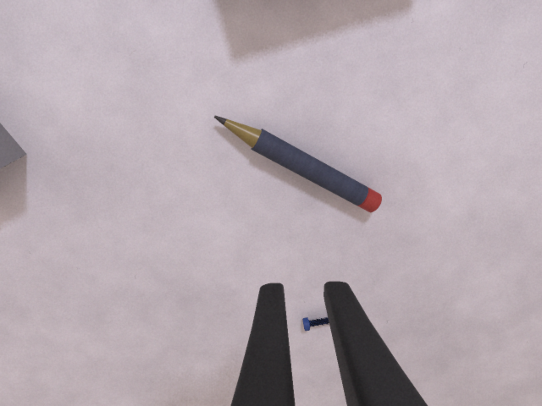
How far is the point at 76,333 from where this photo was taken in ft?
0.854

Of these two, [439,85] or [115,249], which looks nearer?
[439,85]

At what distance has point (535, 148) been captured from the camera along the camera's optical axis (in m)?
0.208

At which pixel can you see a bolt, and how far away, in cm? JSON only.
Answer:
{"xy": [314, 322], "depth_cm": 25.5}

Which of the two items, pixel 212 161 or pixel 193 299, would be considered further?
pixel 193 299

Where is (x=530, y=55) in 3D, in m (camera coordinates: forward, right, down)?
(0.185, 0.138, -0.079)

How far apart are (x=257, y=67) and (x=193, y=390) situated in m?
0.261

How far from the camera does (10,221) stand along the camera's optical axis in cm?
21.7

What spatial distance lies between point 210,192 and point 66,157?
8.4 cm

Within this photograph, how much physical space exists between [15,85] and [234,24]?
11.9 cm

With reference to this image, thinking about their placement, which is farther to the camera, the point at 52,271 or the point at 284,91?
the point at 52,271

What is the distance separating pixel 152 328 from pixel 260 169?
0.150 m

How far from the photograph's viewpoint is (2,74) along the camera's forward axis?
0.592ft

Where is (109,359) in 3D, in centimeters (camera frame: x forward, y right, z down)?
(27.3, -12.7, 12.4)

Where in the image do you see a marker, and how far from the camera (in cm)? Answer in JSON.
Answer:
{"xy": [305, 165], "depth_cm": 19.4}

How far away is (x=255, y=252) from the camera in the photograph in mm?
234

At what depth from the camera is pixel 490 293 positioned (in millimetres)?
257

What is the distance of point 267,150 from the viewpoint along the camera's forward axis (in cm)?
18.9

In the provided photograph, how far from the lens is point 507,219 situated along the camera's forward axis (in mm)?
229
